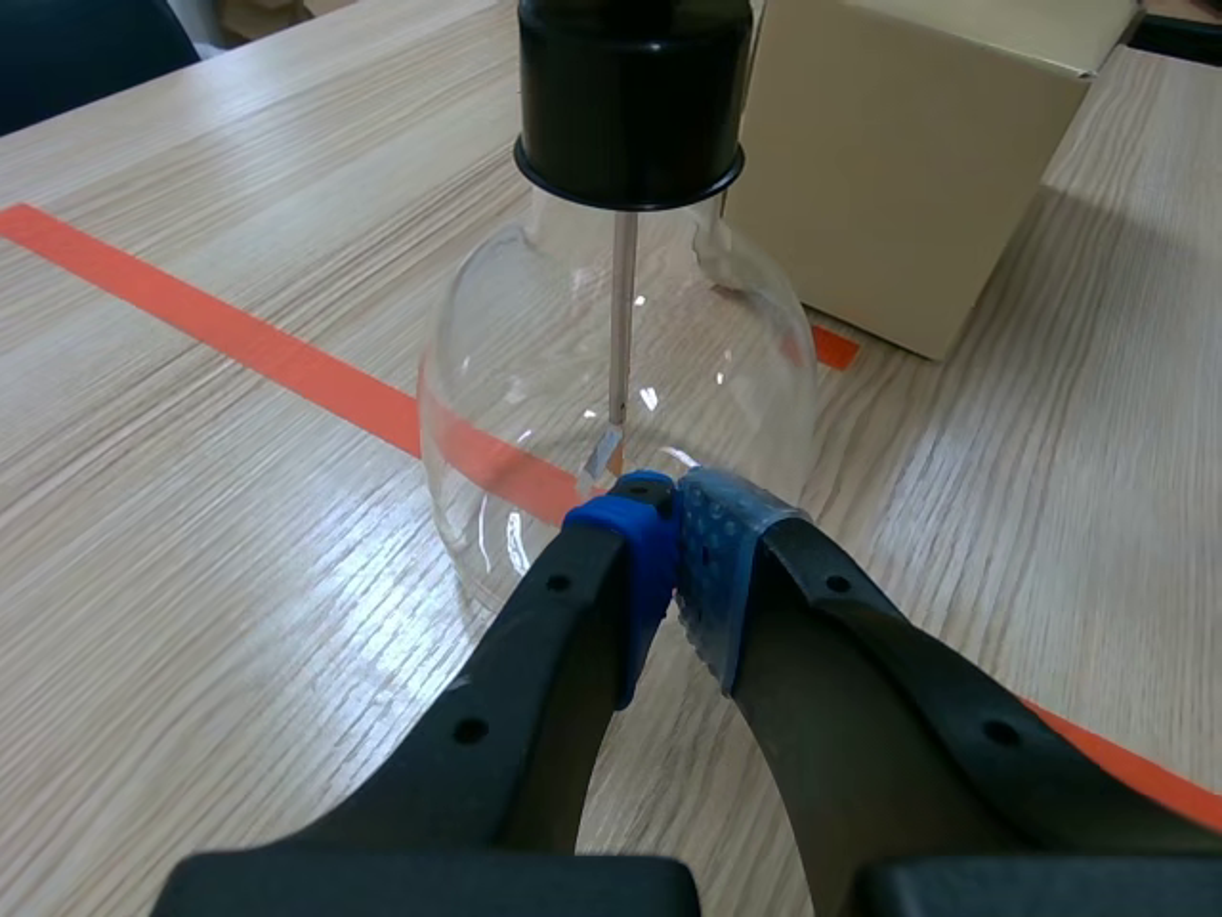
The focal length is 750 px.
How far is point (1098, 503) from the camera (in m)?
0.232
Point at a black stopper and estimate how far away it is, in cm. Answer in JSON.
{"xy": [634, 85], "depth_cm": 10.7}
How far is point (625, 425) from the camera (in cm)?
13.8
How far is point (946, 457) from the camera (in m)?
0.242
